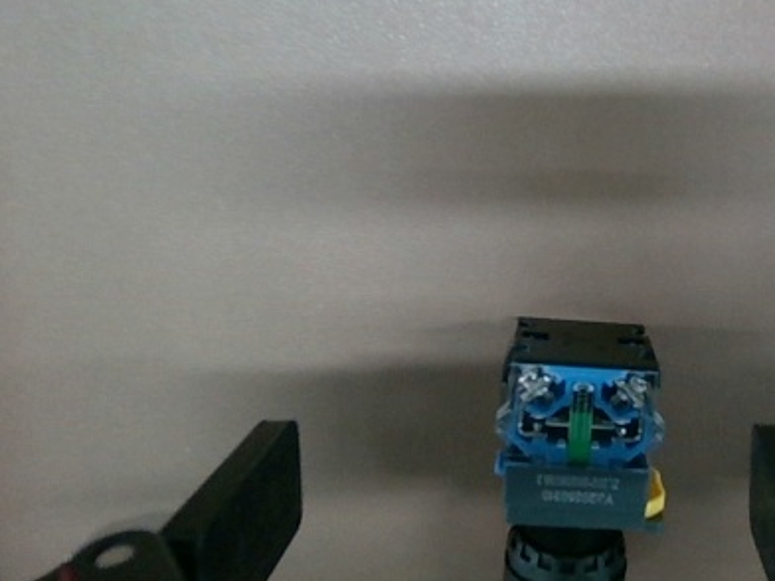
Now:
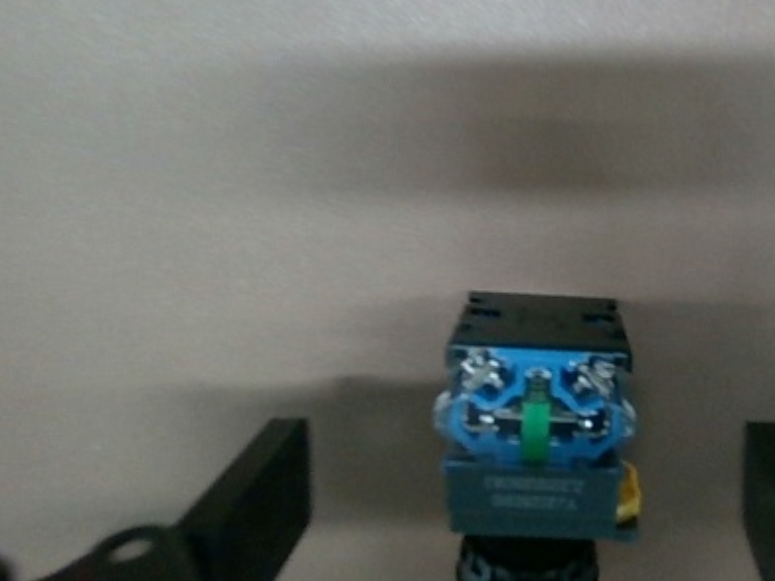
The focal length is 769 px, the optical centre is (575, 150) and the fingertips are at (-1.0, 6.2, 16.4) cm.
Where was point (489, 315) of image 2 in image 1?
[539, 337]
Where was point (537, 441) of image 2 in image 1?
[581, 445]
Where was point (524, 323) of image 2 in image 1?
[569, 345]
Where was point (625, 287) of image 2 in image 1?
[651, 313]
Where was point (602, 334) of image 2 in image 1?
[635, 355]
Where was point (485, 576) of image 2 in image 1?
[533, 561]
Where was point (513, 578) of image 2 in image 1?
[557, 563]
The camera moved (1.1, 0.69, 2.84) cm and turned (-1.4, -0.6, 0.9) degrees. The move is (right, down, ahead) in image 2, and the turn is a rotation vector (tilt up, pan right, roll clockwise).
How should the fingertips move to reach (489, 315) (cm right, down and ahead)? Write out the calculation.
Same point in image 1: (539, 337)
Lens distortion: small
With the camera's turn undone = (539, 337) rotated by (1.4, 0.6, -0.9) degrees = (550, 318)
Shift in x = 550 − 489 = 61 px
Pixels from centre = 550 − 575 = -25 px
Depth = (focal length × move right − pixels from centre × move ahead) / shift = (769 × 1.1 − (-25) × 2.84) / 61 = (845.9 − (-71)) / 61 = 916.9 / 61 = 15.0 cm
Right of the camera = (x − centre x) × depth / focal length = (489 − 575) × 15.0 / 769 = -1.7 cm
Down from the camera = (y − centre y) × depth / focal length = (315 − 150) × 15.0 / 769 = 3.2 cm
Offset = (right, down, depth) − fingertips = (-1.7, 3.2, 15.0) − (-1.0, 6.2, 16.4) = (-0.7, -3.0, -1.4) cm
Between the fingers? no
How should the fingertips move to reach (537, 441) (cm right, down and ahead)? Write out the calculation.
Same point in image 1: (581, 445)
Lens distortion: small
With the camera's turn undone = (581, 445) rotated by (1.4, 0.6, -0.9) degrees = (593, 423)
Shift in x = 593 − 537 = 56 px
Pixels from centre = 593 − 575 = 18 px
Depth = (focal length × move right − pixels from centre × move ahead) / shift = (769 × 1.1 − 18 × 2.84) / 56 = (845.9 − 51.12) / 56 = 794.78 / 56 = 14.2 cm
Right of the camera = (x − centre x) × depth / focal length = (537 − 575) × 14.2 / 769 = -0.7 cm
Down from the camera = (y − centre y) × depth / focal length = (441 − 150) × 14.2 / 769 = 5.4 cm
Offset = (right, down, depth) − fingertips = (-0.7, 5.4, 14.2) − (-1.0, 6.2, 16.4) = (0.3, -0.8, -2.2) cm
Between the fingers? maybe
